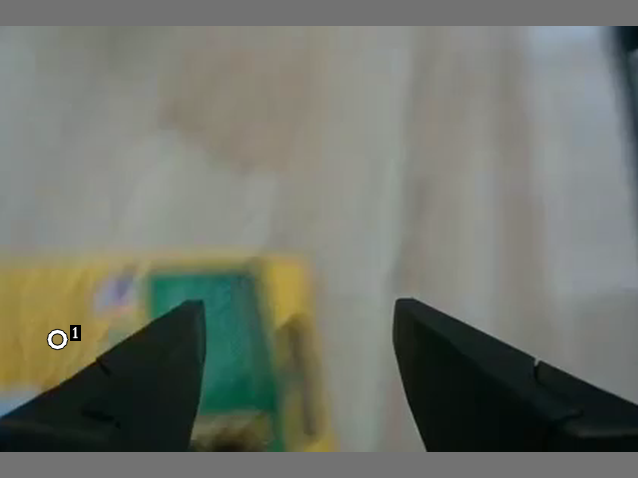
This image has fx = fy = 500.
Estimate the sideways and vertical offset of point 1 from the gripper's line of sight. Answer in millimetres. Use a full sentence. The sideways and vertical offset from the gripper's axis to point 1 is 55 mm to the left and 5 mm down.
